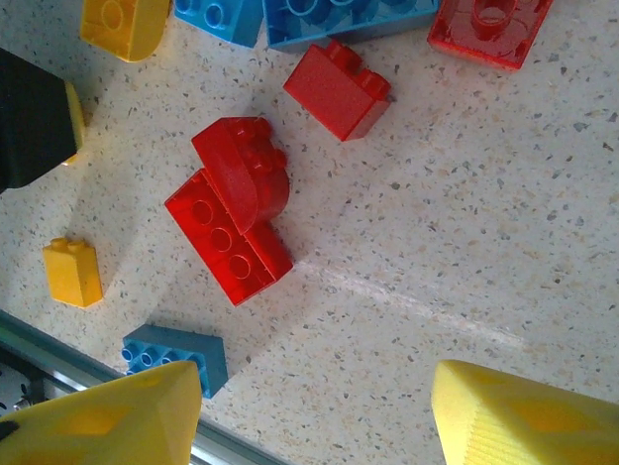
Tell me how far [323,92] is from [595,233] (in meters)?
0.12

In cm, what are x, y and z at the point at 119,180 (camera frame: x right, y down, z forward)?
(-11.5, -3.1, 23.3)

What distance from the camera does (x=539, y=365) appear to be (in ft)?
0.56

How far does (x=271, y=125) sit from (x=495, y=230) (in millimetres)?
111

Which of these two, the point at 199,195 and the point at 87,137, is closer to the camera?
the point at 199,195

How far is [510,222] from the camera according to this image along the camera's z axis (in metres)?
0.16

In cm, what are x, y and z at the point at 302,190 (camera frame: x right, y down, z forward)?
(-0.3, -2.0, 19.0)

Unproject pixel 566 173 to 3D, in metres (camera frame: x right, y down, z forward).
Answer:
(0.098, -0.023, 0.147)

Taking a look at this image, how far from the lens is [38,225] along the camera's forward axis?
274 mm

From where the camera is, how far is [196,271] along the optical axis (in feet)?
0.76

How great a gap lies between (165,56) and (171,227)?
0.304ft

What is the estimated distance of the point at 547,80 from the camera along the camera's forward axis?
141 millimetres

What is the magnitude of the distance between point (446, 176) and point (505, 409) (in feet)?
0.37

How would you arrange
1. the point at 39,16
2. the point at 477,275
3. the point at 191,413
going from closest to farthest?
the point at 191,413, the point at 477,275, the point at 39,16

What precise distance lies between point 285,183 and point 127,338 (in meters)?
0.15

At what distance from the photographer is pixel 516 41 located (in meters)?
0.13

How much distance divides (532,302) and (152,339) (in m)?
0.21

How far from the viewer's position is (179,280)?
0.24 metres

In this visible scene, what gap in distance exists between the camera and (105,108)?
0.22 m

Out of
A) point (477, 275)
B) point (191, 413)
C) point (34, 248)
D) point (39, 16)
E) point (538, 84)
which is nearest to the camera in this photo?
point (191, 413)

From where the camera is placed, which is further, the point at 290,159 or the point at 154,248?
the point at 154,248

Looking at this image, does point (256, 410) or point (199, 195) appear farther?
point (256, 410)

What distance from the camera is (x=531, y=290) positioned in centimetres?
16.3
